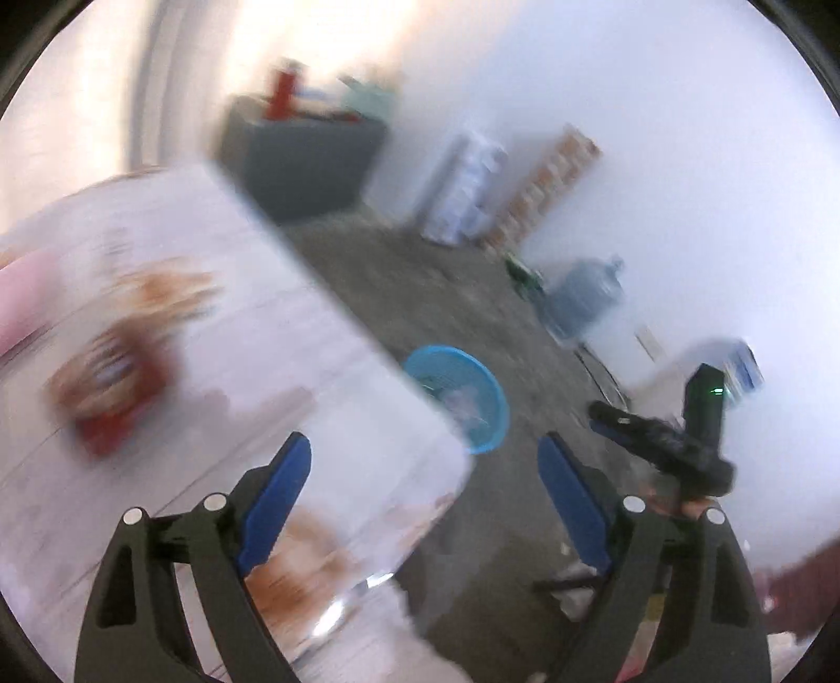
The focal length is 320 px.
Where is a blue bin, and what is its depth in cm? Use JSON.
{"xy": [441, 371], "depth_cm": 71.1}
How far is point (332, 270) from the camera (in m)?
0.96
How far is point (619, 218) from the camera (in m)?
1.13
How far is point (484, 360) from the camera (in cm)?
103.8
